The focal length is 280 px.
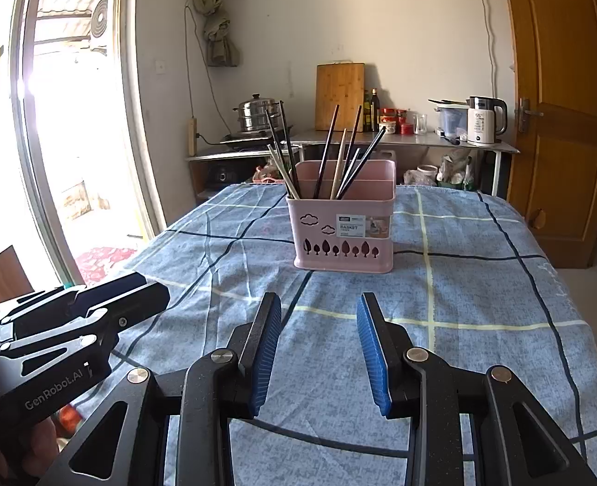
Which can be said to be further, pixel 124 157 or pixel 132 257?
pixel 124 157

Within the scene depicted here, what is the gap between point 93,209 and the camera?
131.29 inches

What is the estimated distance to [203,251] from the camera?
0.499 m

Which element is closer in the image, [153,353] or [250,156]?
[153,353]

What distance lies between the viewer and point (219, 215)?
643 mm

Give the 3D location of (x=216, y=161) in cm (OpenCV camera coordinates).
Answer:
(-53.1, -51.9, 172.5)

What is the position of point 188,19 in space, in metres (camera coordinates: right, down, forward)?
(-0.731, -1.396, 1.287)

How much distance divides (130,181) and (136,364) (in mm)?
1510

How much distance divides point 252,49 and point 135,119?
0.938 meters

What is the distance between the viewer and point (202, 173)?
5.740 ft

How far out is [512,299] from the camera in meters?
0.287

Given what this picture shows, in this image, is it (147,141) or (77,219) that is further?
(77,219)

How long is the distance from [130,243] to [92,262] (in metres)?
0.404

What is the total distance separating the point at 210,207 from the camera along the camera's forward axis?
69.8 cm

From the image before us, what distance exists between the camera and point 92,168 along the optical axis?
9.189 ft

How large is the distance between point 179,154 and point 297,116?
2.635 ft

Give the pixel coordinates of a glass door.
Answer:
(65, 128)

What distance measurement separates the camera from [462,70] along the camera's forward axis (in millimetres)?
1251
